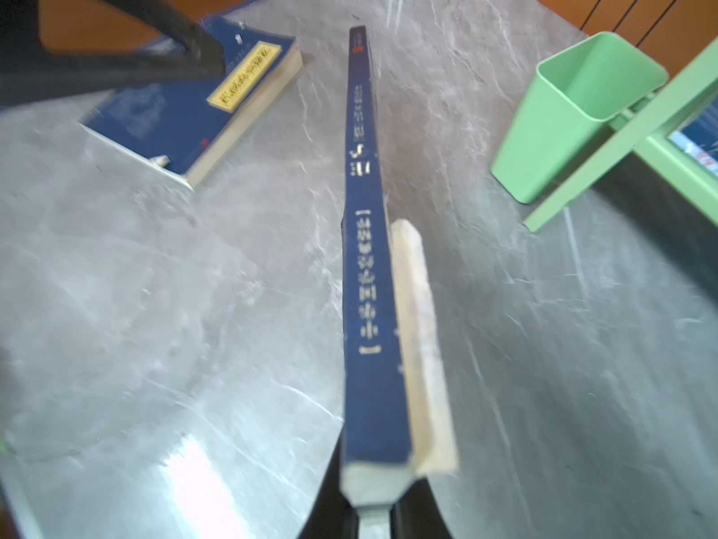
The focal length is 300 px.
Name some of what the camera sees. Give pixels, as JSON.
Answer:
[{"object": "thin navy paperback", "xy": [369, 280]}]

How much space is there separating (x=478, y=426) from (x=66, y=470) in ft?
0.915

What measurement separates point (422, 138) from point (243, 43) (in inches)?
8.75

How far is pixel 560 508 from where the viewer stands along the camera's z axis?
0.207 meters

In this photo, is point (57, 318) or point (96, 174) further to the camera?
point (96, 174)

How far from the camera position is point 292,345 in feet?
0.787

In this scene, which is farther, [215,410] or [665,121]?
[215,410]

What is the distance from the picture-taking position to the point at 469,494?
20.9 centimetres

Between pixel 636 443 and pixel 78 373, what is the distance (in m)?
0.415

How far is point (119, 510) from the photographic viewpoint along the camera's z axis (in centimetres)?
20.3

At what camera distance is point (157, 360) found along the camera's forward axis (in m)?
0.234

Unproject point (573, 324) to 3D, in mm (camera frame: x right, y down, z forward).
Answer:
(185, 44, 252)

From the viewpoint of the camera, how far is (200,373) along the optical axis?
0.759 feet

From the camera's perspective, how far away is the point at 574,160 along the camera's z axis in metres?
0.226

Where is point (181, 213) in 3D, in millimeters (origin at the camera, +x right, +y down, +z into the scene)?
(-157, -47, 277)

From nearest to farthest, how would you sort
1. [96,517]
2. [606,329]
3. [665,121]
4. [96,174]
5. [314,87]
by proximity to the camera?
1. [665,121]
2. [96,517]
3. [606,329]
4. [96,174]
5. [314,87]

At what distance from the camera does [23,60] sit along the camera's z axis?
9.9 cm

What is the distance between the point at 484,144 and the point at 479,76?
0.329ft
